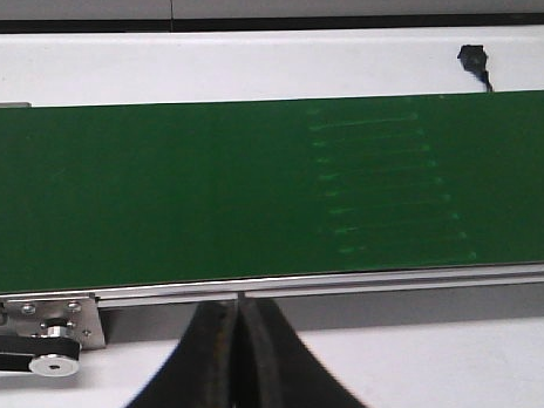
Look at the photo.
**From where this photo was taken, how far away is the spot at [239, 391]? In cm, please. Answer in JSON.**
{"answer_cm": 10.9}

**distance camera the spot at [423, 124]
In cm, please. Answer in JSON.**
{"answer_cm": 41.8}

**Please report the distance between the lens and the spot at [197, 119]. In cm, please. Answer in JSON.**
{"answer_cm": 40.5}

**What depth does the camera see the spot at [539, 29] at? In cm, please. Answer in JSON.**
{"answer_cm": 62.4}

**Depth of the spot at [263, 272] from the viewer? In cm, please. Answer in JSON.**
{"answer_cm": 33.3}

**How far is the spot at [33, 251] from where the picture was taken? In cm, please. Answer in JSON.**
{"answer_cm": 32.8}

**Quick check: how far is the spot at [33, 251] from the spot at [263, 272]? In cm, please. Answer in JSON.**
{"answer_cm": 13.5}

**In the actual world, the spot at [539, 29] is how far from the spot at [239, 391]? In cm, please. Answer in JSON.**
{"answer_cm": 62.6}

